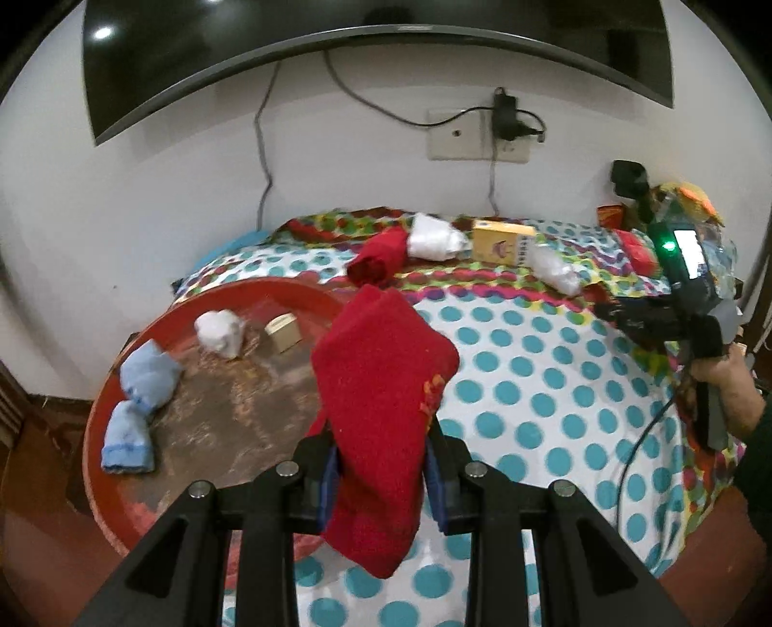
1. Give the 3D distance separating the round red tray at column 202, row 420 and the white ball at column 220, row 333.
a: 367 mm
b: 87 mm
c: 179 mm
b
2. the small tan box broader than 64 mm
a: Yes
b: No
b
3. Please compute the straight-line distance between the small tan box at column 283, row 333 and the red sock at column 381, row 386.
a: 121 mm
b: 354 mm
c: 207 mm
c
